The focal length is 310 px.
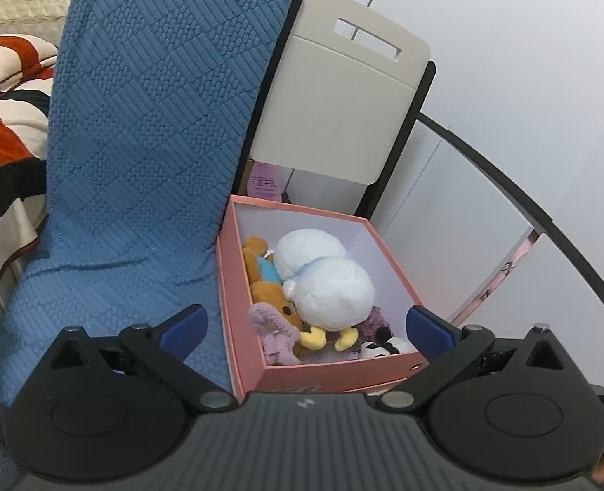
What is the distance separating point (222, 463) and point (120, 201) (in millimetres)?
584

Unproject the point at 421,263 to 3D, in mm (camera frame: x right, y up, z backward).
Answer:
(268, -41, -652)

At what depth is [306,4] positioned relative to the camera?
394 mm

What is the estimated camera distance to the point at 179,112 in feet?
1.481

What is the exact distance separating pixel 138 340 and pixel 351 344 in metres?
0.415

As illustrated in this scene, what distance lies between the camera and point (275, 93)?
499mm

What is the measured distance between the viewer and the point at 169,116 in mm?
449

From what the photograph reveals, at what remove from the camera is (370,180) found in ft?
2.332

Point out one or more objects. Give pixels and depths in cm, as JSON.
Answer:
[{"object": "blue textured cushion", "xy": [143, 162], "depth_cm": 48.3}, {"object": "big white plush duck", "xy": [329, 278], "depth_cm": 41.3}, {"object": "small black-and-white plush", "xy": [384, 346], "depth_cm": 46.5}, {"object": "pink box", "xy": [320, 373], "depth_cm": 33.0}, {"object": "orange plush", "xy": [263, 290], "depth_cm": 43.4}]

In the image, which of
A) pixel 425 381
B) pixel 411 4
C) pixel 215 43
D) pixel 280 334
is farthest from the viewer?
pixel 411 4

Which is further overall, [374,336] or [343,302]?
[374,336]

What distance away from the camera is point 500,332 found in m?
0.453

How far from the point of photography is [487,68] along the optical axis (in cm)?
47.3

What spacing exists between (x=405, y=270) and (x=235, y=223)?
41.8 centimetres

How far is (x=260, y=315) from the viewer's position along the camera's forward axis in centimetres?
29.9

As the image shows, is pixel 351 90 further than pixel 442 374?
Yes

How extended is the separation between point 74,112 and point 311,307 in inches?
20.22

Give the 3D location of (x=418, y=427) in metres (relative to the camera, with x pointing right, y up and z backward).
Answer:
(0.023, -0.037, -0.049)
